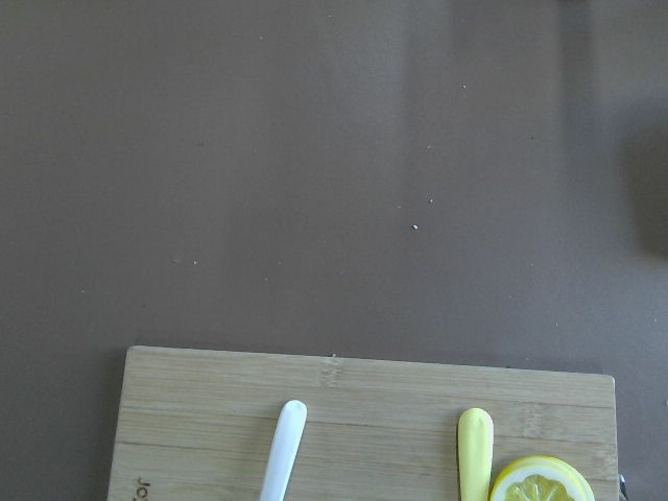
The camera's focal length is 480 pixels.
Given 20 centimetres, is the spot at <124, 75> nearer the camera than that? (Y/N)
N
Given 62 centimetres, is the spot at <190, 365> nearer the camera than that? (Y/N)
Y
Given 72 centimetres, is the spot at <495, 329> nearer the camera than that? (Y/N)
Y
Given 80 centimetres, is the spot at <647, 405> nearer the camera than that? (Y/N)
Y
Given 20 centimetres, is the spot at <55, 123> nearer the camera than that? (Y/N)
N
